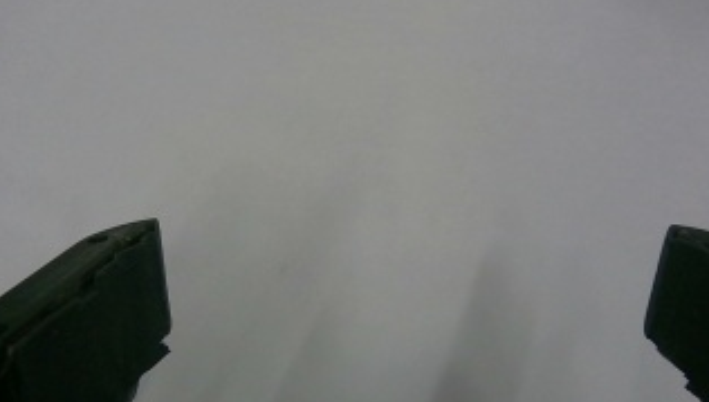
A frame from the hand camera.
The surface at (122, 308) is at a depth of 7.6 cm.
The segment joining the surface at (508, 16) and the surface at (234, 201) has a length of 15.2 cm.
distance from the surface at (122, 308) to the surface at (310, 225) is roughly 8.6 cm
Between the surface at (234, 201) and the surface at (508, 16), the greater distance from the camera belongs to the surface at (508, 16).
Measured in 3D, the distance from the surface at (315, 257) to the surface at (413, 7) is 13.1 cm.
